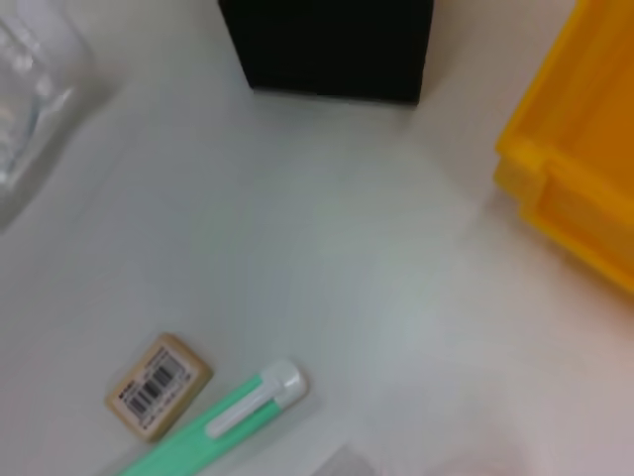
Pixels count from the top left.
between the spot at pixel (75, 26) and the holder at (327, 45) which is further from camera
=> spot at pixel (75, 26)
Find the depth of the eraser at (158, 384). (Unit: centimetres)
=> 21.9
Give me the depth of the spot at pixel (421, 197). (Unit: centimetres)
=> 23.5
